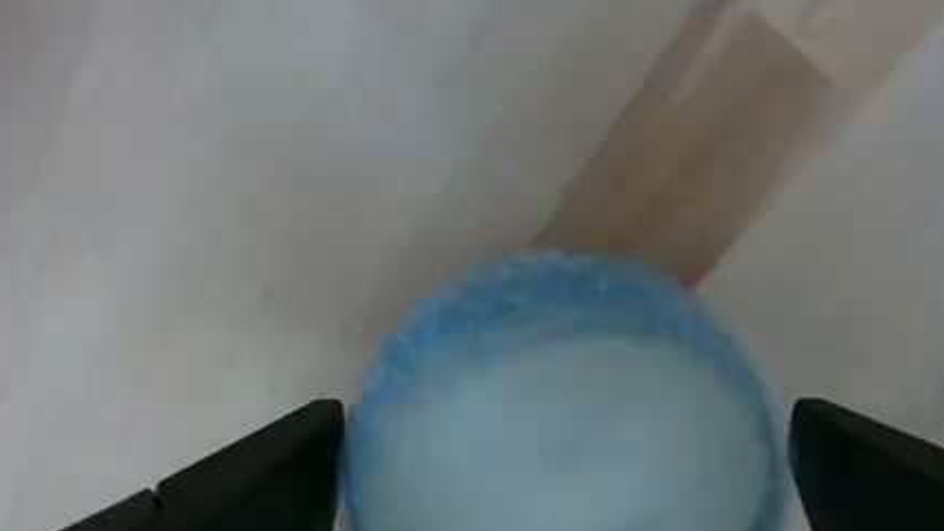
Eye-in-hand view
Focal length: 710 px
Distance of the small round candle @ <558, 472> from the lens? No need to be exact. Answer: 4 inches
